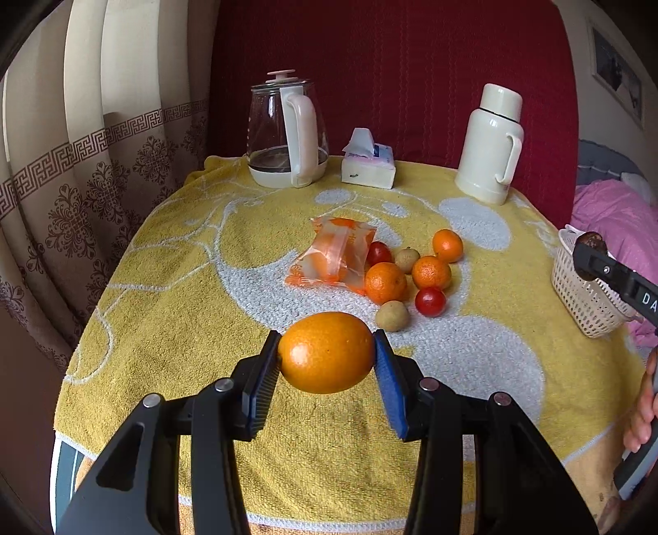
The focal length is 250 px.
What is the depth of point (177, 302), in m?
0.222
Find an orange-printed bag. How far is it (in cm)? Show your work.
Location: (334, 259)
Edge pixels: (325, 284), (337, 217)
Size in pixels = √((337 − 325)² + (284 − 217)²) = 68 px
Real size ≈ 6.5 cm
Distance from the camera = focal length × real size ÷ size in pixels = 250 × 6.5 ÷ 68 = 23.9 cm
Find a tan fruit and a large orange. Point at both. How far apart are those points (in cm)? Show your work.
Tan fruit: pixel (391, 318), depth ≈ 20.0 cm
Large orange: pixel (327, 350), depth ≈ 9.7 cm
Offset in the image plane ≈ 5.3 cm
Depth offset = 20.0 − 9.7 = 10.3 cm
Distance = √(offset in the image plane² + depth offset²) = √(5.3² + 10.3²) = 11.6 cm
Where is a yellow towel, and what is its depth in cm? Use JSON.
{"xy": [195, 294], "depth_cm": 23.0}
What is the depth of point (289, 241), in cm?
30.0
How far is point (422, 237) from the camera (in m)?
0.316
